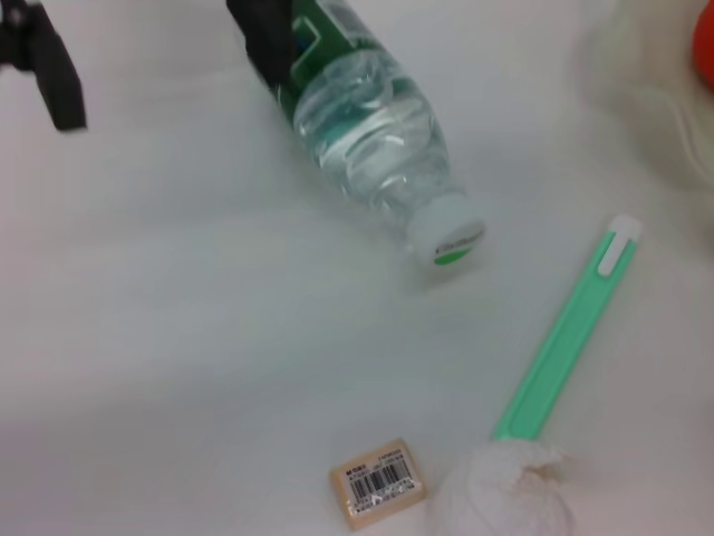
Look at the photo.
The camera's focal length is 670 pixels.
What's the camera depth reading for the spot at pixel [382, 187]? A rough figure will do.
0.29 meters
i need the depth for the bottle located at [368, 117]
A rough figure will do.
0.29 meters
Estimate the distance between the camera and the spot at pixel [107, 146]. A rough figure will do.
0.36 meters
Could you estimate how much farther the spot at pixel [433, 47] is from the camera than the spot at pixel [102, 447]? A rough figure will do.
0.11 meters
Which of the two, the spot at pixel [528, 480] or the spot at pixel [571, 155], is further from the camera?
the spot at pixel [571, 155]
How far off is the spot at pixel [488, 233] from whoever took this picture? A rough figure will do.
0.32 meters
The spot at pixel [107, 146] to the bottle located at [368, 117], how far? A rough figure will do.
0.15 meters
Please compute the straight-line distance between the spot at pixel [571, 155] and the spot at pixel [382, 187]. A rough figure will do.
0.12 meters
